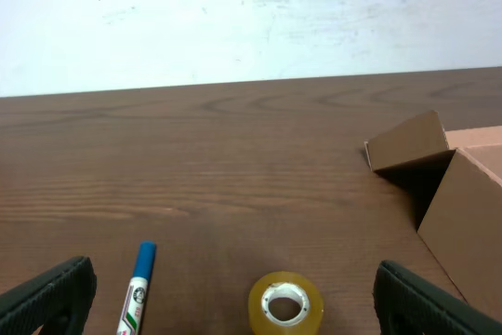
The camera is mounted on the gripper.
Query: If someone looked at this image through the back of the sheet, on which side of the blue marker located at (x=143, y=260) would they see the tape located at (x=282, y=285), left or right?
Result: Left
Query: If the image were wrongly displayed as its mirror image, which way would one look from the tape located at (x=282, y=285) to find the blue marker located at (x=143, y=260), right or left?
Result: Right
